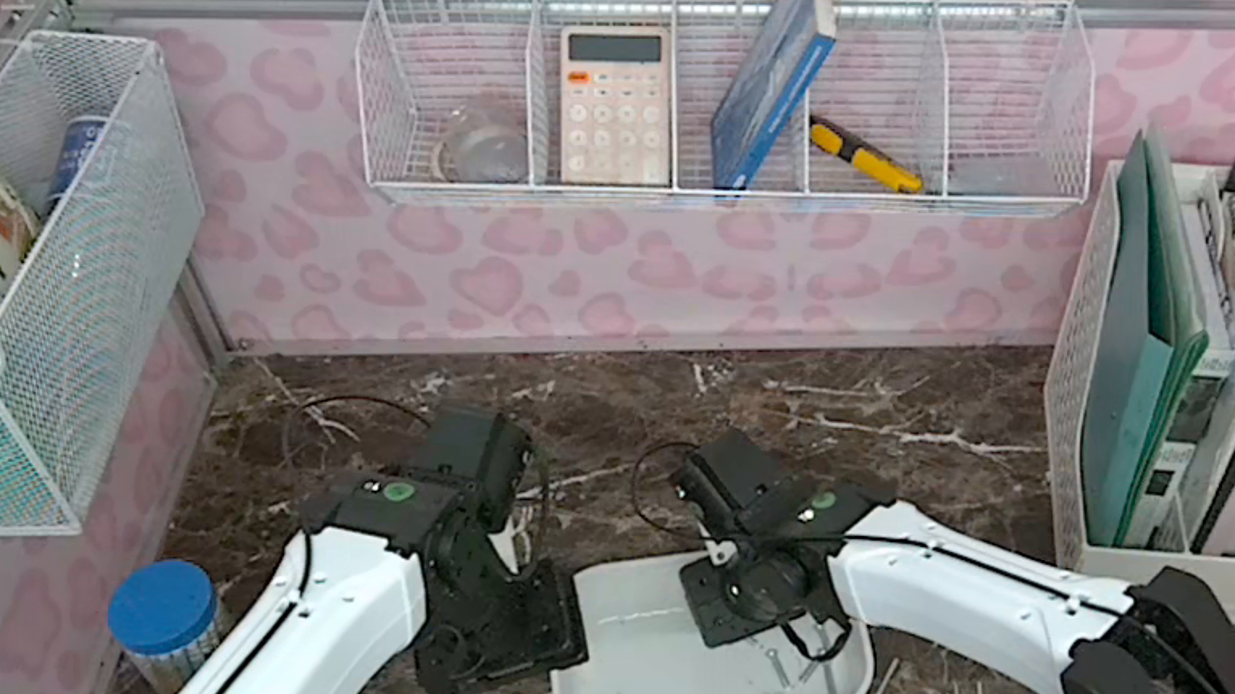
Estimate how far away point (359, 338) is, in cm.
126.8
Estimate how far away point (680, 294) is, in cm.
123.4
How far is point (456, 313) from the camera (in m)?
1.248
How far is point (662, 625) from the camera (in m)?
1.012
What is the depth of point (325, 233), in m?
1.176
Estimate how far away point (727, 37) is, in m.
0.985
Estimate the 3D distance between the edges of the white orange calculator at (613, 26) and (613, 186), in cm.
12.7
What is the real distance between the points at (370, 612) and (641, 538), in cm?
53.2
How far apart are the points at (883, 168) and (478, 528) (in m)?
0.507
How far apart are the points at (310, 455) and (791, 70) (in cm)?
59.5
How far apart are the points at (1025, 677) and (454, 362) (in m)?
0.772
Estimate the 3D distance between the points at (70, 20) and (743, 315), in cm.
64.8
